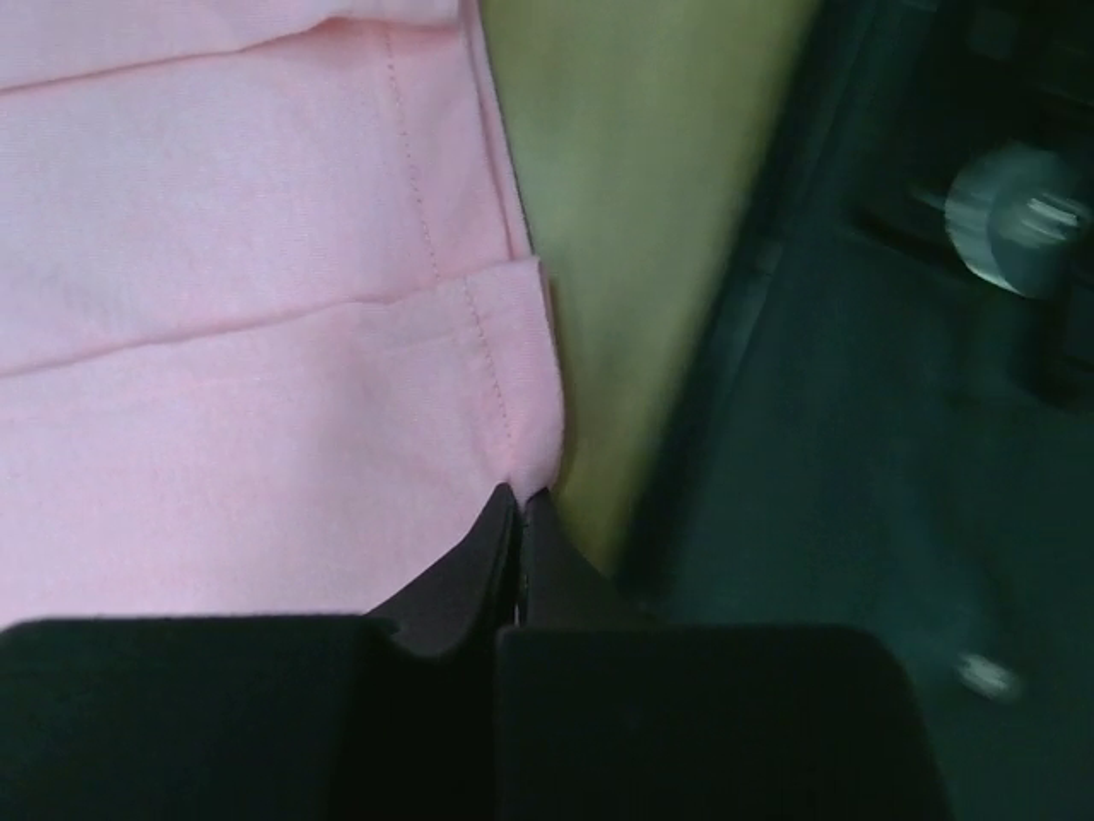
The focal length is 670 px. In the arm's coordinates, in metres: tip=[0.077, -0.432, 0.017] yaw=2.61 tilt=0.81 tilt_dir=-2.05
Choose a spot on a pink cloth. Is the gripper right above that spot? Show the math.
Pink cloth: at (279, 372)
Spot straight below the gripper: (524, 500)
Gap right in the picture ≈ -0.055 m
Gap up in the picture ≈ 0.029 m
Picture right, in the arm's axes = (cos(yaw), sin(yaw)) = (cos(2.61), sin(2.61)) = (-0.862, 0.507)
Picture up, in the arm's axes = (-sin(yaw), cos(yaw)) = (-0.507, -0.862)
Move = gap right × picture right + gap up × picture up = -0.055 × (-0.862, 0.507) + 0.029 × (-0.507, -0.862) = (0.033, -0.053) m
Target = tip + move = (0.077, -0.432) + (0.033, -0.053) = (0.110, -0.485) m
Length of the move = √(0.033² + (-0.053)²) = 0.062 m
Lined up (within 0.02 m)? 0.062 ≥ 0.02, so no
